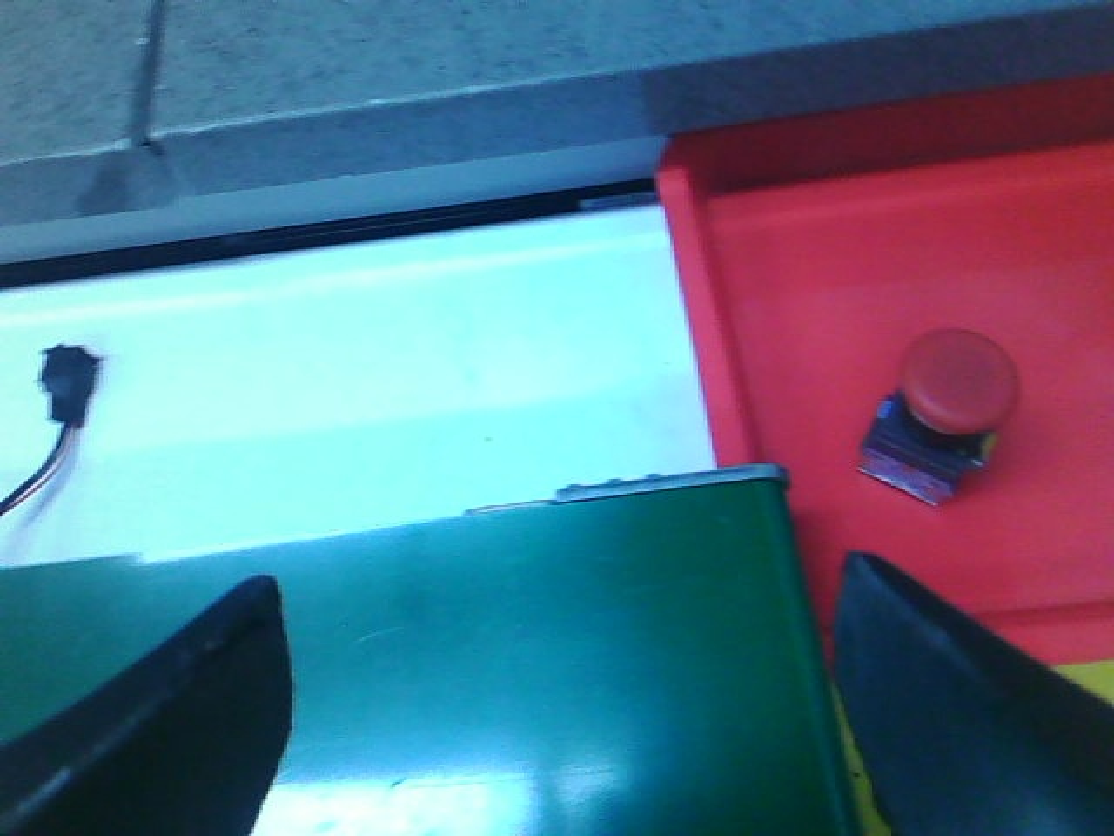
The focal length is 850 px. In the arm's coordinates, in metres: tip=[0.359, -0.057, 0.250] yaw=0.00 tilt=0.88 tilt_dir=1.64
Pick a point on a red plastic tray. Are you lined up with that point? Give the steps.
Red plastic tray: pixel (766, 260)
Spot straight below the gripper: (624, 773)
Offset right in the picture ≈ 0.079 m
Offset up in the picture ≈ 0.229 m
Picture right, in the arm's axes = (cos(yaw), sin(yaw)) = (cos(0.00), sin(0.00)) = (1.000, 0.000)
Picture up, in the arm's axes = (-sin(yaw), cos(yaw)) = (0.000, 1.000)
Move = offset right * picture right + offset up * picture up = 0.079 * (1.000, 0.000) + 0.229 * (0.000, 1.000) = (0.079, 0.229) m
Goal = tip + move = (0.359, -0.057) + (0.079, 0.229) = (0.438, 0.172) m
Distance to move = sqrt(0.079^2 + 0.229^2) = 0.242 m
Lined up (within 0.02 m)? 0.242 >= 0.02, so no
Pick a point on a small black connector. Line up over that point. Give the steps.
Small black connector: pixel (68, 375)
Spot straight below the gripper: (624, 773)
Offset right in the picture ≈ -0.251 m
Offset up in the picture ≈ 0.183 m
Picture right, in the arm's axes = (cos(yaw), sin(yaw)) = (cos(0.00), sin(0.00)) = (1.000, 0.000)
Picture up, in the arm's axes = (-sin(yaw), cos(yaw)) = (0.000, 1.000)
Move = offset right * picture right + offset up * picture up = -0.251 * (1.000, 0.000) + 0.183 * (0.000, 1.000) = (-0.251, 0.183) m
Goal = tip + move = (0.359, -0.057) + (-0.251, 0.183) = (0.108, 0.126) m
Distance to move = sqrt((-0.251)^2 + 0.183^2) = 0.311 m
Lined up before moving (within 0.02 m)? 0.311 >= 0.02, so no
